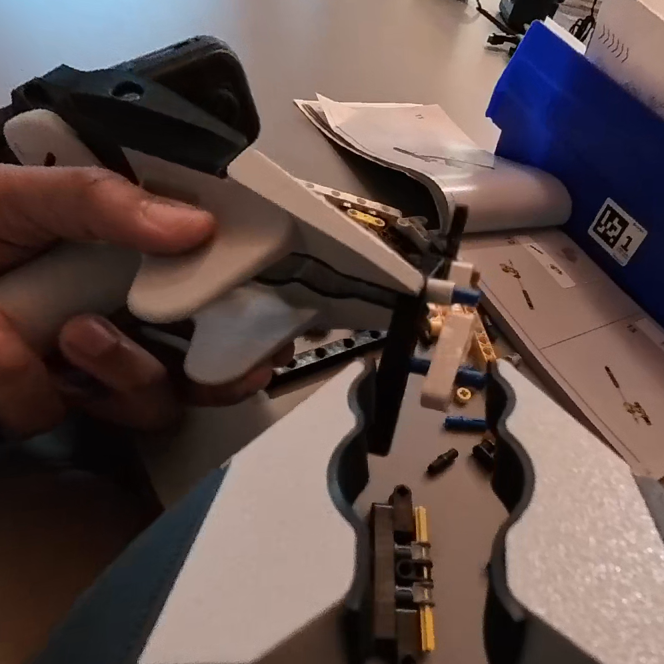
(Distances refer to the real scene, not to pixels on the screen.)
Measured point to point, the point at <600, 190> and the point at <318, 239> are 28.7 cm apart.
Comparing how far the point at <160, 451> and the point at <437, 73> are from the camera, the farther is the point at <437, 73>.
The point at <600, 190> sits 36.4 cm from the camera.
